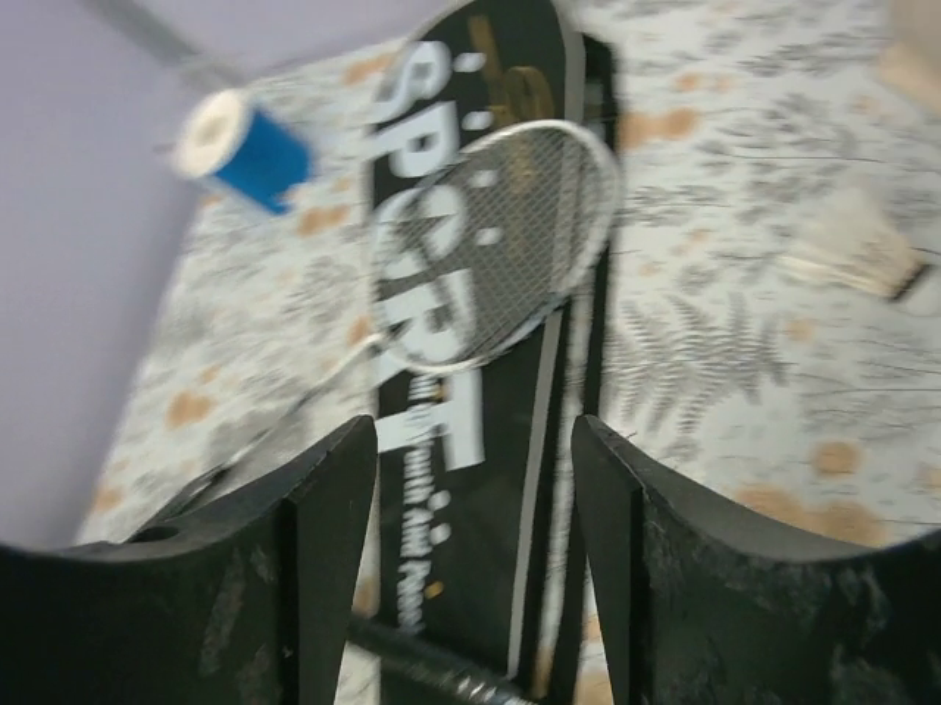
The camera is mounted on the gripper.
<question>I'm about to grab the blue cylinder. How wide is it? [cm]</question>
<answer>9.0 cm.</answer>
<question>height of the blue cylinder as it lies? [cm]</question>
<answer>10.5 cm.</answer>
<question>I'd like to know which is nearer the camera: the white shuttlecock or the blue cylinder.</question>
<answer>The white shuttlecock.</answer>
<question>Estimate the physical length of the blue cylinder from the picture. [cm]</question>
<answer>13.4 cm.</answer>
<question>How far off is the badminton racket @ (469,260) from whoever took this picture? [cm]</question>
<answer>49.0 cm.</answer>
